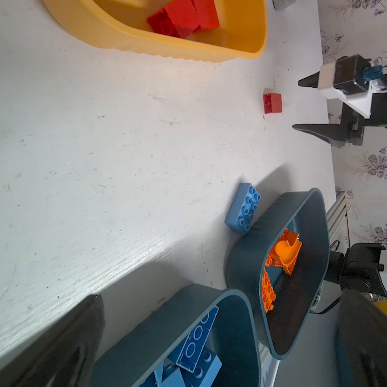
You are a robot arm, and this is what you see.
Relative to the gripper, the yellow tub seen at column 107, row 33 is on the left.
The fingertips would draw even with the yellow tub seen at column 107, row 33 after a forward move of 13.5 centimetres.
